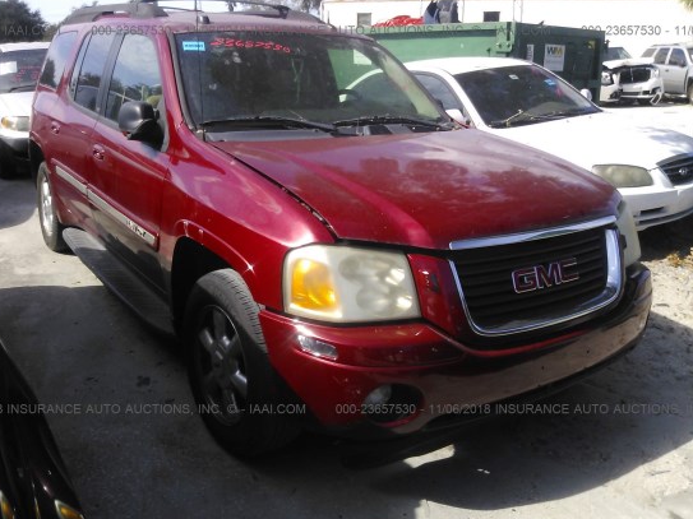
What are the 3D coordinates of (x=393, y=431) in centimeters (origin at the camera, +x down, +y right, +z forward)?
(61, 17, 249)

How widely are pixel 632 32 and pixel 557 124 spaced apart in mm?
27033

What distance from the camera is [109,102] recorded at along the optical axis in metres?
4.21

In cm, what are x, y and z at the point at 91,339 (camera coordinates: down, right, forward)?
(50, -157, 427)

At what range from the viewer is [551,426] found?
3441 millimetres

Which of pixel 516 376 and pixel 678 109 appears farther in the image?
pixel 678 109

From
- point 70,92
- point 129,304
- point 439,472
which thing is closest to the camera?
point 439,472

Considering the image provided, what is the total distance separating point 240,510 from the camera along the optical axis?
279cm

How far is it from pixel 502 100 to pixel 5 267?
4.60 metres

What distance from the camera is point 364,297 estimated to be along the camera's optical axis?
2475mm

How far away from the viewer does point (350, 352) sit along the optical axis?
2.40 metres

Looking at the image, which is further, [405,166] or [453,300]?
[405,166]

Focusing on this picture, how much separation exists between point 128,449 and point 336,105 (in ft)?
6.80

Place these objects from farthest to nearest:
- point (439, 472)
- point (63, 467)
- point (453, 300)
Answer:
point (439, 472) > point (453, 300) > point (63, 467)

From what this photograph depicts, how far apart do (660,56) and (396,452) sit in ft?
70.2

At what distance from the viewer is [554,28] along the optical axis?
34.0ft

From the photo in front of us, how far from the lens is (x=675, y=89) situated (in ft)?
66.6

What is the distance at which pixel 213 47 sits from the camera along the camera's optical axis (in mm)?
3699

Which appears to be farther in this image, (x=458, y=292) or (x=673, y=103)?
(x=673, y=103)

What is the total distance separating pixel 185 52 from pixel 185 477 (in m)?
2.12

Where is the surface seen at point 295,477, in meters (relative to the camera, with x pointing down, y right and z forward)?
(0.94, -0.22, 3.01)

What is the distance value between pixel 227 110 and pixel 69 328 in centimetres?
193

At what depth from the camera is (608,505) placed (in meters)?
2.88
